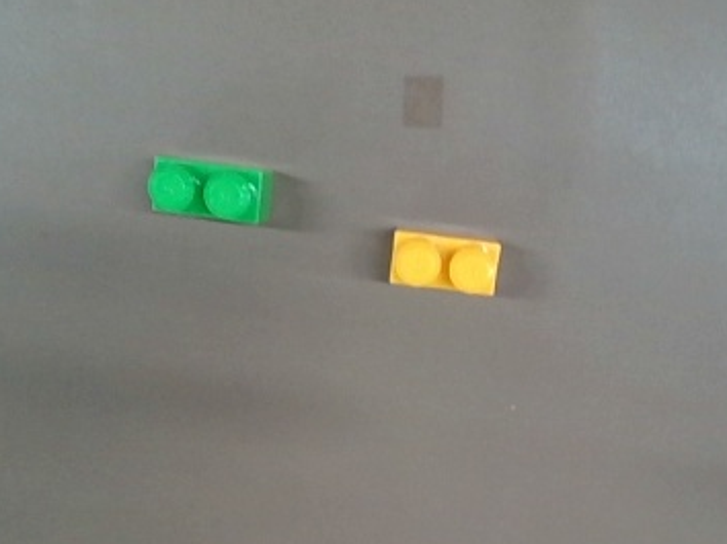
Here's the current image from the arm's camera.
Q: how wide the green brick is? A rough figure will do.
A: My estimate is 32 mm.
Q: how far away is the green brick from the camera in this shot
A rough figure will do.
A: Approximately 442 mm.
Q: Next: overall length of the green brick. A rough figure will do.
A: It's 69 mm long.
